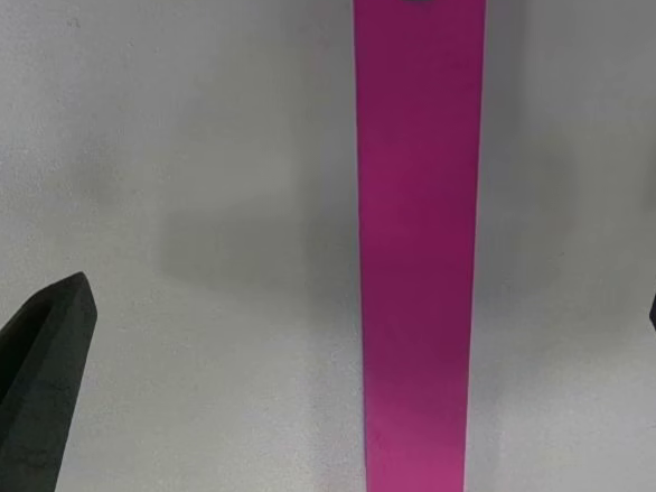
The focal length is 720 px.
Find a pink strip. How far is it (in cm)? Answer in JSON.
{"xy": [419, 265], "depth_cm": 12.7}
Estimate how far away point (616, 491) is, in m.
0.162
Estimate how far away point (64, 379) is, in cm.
10.8
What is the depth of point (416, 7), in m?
0.109
